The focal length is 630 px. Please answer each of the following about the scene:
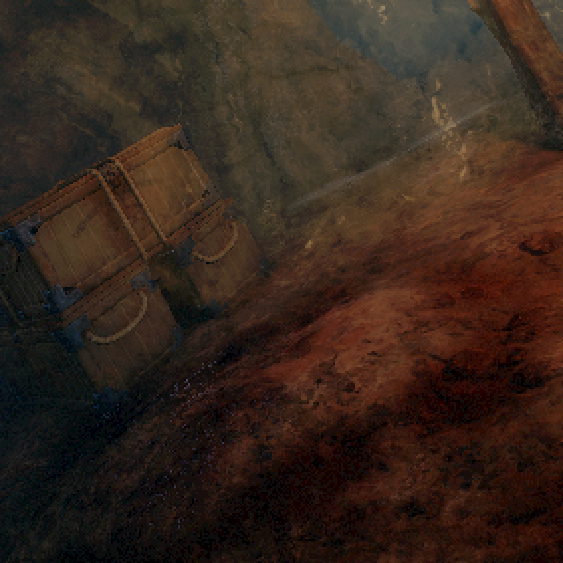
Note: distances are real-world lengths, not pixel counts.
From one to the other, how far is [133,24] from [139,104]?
1239 mm

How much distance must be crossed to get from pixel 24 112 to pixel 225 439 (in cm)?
674

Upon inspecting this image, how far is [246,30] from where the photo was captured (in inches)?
343

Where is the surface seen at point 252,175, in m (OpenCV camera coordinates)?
(-0.49, -1.71, 10.11)

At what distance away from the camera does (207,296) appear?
589 centimetres

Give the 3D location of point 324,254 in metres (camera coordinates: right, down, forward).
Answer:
(0.34, -0.28, 6.12)

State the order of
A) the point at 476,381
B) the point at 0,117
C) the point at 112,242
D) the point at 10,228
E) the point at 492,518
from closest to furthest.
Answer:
the point at 492,518 → the point at 476,381 → the point at 10,228 → the point at 112,242 → the point at 0,117

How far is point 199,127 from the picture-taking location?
972 centimetres

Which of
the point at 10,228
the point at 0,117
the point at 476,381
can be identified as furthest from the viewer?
the point at 0,117

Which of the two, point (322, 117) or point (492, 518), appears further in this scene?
point (322, 117)

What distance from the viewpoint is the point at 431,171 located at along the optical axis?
269 inches

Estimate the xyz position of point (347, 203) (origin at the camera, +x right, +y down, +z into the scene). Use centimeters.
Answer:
(69, -91, 736)

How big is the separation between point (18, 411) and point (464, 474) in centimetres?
472

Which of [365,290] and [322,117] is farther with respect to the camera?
[322,117]

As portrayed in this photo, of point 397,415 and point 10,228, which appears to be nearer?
point 397,415

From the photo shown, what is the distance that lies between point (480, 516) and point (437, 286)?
192 cm

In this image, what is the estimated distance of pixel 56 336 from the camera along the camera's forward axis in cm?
501

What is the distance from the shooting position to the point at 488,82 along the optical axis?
943 centimetres

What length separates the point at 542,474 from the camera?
269 cm

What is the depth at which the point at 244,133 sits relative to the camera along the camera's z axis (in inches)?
394

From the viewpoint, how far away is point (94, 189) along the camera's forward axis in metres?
5.21

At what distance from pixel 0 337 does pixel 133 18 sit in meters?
5.52

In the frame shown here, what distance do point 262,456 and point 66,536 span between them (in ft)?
4.05
